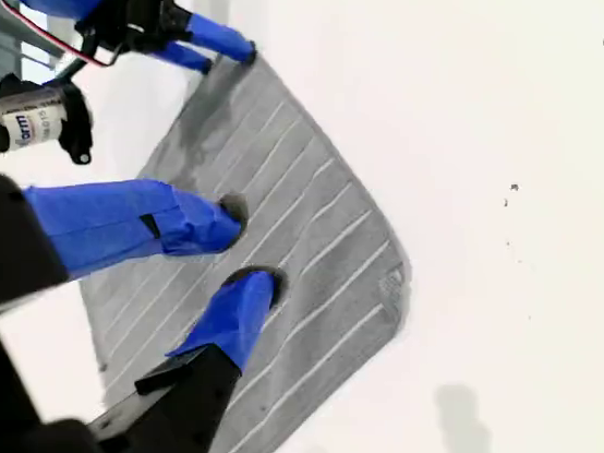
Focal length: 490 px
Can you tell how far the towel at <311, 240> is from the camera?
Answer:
29.8 cm.
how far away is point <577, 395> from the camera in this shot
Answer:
20.1 cm.
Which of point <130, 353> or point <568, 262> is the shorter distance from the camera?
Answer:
Point <568, 262>.
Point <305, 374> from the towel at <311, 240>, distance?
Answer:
7.8 cm.
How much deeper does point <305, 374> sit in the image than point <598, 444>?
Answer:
9.1 cm.
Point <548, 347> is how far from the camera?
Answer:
21.1 cm.
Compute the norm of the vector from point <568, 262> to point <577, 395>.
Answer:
5.5 cm.
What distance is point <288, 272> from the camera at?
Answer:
30.5 cm.
